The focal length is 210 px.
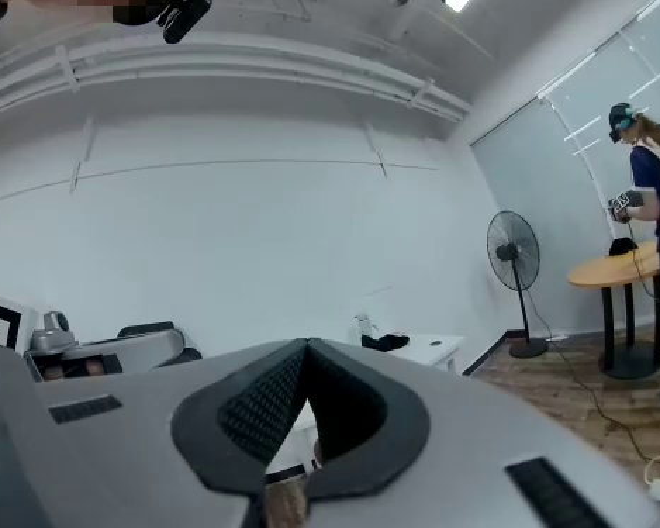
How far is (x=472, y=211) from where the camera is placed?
2303mm

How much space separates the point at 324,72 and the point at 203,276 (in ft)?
5.654

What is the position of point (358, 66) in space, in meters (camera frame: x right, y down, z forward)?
(0.268, -1.528, 1.258)

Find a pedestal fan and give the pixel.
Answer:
[512, 255]

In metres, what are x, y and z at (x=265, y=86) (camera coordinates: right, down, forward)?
(-0.581, -1.670, 1.531)

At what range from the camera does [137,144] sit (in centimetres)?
101.8

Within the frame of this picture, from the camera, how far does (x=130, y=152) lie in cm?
99.1

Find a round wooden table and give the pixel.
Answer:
[614, 268]

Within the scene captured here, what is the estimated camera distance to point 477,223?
7.560ft

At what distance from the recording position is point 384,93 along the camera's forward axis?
160.3 centimetres

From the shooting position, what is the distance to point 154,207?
1044 millimetres

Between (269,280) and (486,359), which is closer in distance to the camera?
(269,280)

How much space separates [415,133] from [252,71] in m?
1.976

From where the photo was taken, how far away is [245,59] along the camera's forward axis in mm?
977

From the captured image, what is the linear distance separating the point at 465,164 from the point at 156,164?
3.177 m

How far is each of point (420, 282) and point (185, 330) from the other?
1732mm

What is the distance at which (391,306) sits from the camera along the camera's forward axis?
1.599 meters

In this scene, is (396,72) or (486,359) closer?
(396,72)

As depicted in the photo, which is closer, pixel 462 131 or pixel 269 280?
pixel 269 280
